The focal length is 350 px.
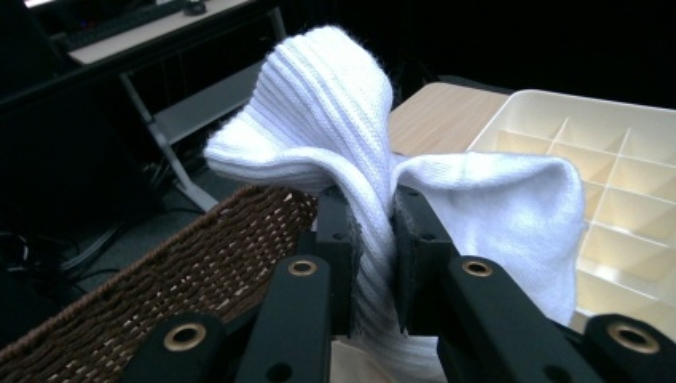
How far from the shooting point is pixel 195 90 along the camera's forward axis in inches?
67.65

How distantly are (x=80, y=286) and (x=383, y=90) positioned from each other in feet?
5.38

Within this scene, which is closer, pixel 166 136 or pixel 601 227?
pixel 601 227

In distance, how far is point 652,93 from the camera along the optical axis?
33.65 inches

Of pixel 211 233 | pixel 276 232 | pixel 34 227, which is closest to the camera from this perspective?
pixel 211 233

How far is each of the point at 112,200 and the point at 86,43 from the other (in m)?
0.59

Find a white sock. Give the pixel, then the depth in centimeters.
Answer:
[351,144], 9.8 centimeters

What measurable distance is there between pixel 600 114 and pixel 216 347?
1.605ft

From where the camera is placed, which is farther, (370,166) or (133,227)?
(133,227)

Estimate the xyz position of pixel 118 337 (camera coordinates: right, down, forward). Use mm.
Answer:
(-189, 125, 296)

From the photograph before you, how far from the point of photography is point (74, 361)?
27.6cm

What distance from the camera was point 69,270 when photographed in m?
1.40

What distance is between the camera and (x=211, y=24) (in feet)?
3.27

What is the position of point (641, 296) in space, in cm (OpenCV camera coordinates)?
(24.3, 8.3, 27.5)

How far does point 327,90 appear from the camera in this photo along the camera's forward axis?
9.7 cm

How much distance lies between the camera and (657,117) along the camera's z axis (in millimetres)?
372

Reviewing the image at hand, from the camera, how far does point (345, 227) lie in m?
0.08

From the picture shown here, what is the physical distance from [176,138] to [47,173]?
1.548 feet
